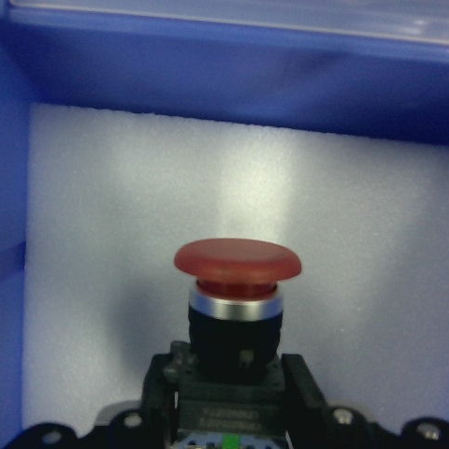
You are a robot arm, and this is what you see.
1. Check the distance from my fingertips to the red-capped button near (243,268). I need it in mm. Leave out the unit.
54
